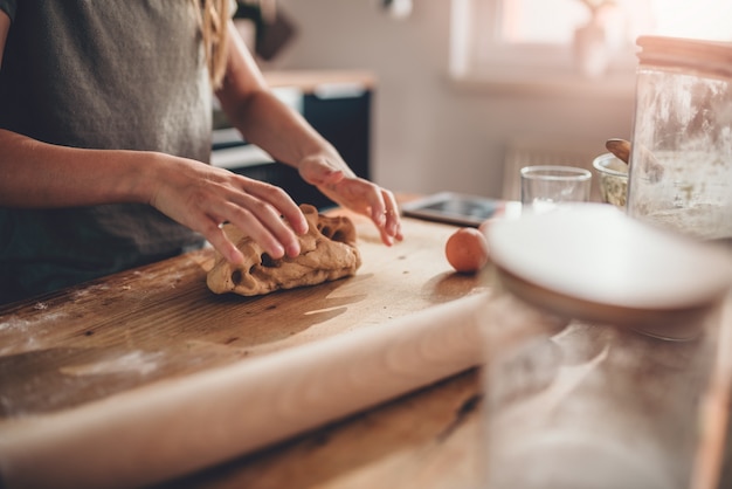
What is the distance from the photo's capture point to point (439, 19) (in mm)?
3002

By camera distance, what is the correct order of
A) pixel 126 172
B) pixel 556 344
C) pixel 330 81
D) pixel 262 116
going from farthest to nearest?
pixel 330 81, pixel 262 116, pixel 126 172, pixel 556 344

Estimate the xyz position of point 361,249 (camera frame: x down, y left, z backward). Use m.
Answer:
(0.01, 0.01, -1.09)

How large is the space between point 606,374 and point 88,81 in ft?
3.07

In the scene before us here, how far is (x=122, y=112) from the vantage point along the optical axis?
3.76ft

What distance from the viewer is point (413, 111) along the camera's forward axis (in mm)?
3180

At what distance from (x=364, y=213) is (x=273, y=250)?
1.13 ft

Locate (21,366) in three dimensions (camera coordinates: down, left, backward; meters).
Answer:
(0.13, 0.36, -0.68)

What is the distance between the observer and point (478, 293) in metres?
0.88

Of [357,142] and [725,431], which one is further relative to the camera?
[357,142]

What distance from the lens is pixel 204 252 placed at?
1.09 metres

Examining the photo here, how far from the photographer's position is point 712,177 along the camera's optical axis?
0.72 meters

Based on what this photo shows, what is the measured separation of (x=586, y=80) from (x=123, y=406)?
2.60 m

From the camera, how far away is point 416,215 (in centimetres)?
128

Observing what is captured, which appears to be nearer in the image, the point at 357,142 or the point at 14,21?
the point at 14,21

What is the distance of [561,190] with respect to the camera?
3.63ft

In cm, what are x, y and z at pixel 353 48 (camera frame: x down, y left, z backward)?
(-99, 6, -327)

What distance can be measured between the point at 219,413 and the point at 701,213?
0.57 meters

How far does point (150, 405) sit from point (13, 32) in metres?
0.81

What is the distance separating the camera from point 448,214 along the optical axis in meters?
1.29

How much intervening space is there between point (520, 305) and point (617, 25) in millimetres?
2548

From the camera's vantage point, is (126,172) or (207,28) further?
(207,28)

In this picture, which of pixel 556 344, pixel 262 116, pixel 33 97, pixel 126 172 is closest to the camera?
pixel 556 344
